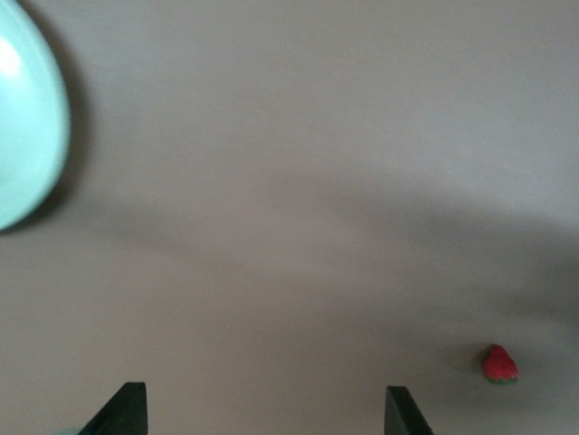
Could the gripper sweep through the whole right half of the photo and hit the part of the mint-green plate at pixel (10,102)? no
If someone wants the gripper to touch the small red strawberry at pixel (499,367), which way, left or right, should they move it in the camera's view? right
